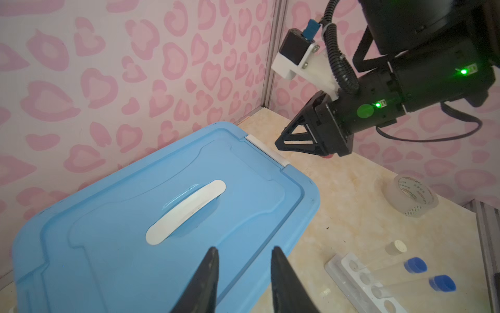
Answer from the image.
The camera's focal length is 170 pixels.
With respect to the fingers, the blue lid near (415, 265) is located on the right.
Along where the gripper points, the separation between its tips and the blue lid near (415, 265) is 7.3cm.
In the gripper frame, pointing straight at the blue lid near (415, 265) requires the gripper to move down.
